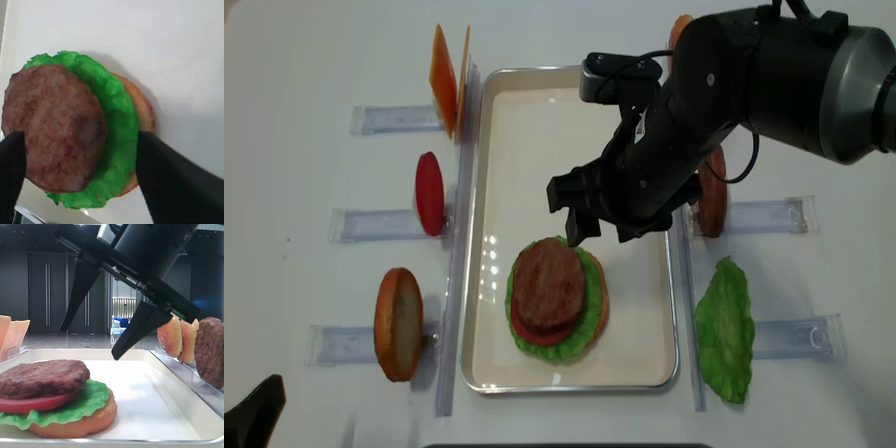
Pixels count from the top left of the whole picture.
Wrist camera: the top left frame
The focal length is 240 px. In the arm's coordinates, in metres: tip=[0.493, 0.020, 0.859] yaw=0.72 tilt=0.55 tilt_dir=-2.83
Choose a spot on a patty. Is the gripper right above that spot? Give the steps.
Patty: pixel (55, 126)
Where the gripper would land: (105, 130)
Gap right in the image: about -0.034 m
Gap up in the image: about -0.001 m
Image right, in the arm's axes = (cos(yaw), sin(yaw)) = (cos(0.72), sin(0.72)) = (0.752, 0.659)
Image up, in the arm's axes = (-sin(yaw), cos(yaw)) = (-0.659, 0.752)
Move = gap right * image right + gap up * image up = -0.034 * (0.752, 0.659) + (-0.001) * (-0.659, 0.752) = (-0.025, -0.023) m
Target = tip + move = (0.493, 0.020) + (-0.025, -0.023) = (0.468, -0.003) m
Length of the move = sqrt((-0.025)^2 + (-0.023)^2) = 0.034 m
Lined up (within 0.02 m)? 0.034 >= 0.02, so no
